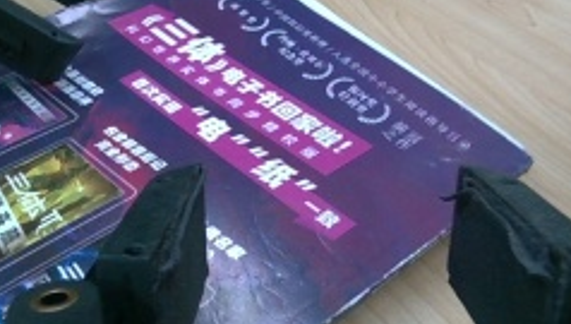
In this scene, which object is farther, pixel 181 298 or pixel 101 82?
pixel 101 82

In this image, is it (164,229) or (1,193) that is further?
(1,193)

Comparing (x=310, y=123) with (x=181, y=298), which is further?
(x=310, y=123)

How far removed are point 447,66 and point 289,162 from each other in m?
0.120

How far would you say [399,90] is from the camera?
0.207m

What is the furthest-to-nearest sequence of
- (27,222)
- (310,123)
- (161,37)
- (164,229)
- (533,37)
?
(533,37) > (161,37) > (310,123) > (27,222) > (164,229)

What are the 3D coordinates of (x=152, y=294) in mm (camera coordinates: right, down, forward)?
(-18, 18, 70)

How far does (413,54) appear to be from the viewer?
0.872ft

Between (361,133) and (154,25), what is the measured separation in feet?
0.361

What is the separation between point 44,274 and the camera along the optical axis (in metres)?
0.153

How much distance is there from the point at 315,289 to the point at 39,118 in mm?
125

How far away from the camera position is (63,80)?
0.699ft

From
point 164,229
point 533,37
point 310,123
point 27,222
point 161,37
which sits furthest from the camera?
point 533,37

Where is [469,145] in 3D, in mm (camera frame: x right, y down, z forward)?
(66, -6, 188)

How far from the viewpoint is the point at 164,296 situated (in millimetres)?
72

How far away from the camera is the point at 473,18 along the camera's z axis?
28.8cm

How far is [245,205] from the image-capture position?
0.170 meters

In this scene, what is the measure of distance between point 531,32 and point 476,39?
32 mm

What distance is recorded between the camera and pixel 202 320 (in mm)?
144

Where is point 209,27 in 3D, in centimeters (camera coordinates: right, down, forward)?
(-3.4, -6.1, 23.6)

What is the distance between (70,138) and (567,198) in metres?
0.191

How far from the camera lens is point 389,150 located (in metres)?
0.187

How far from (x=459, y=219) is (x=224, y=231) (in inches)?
3.29
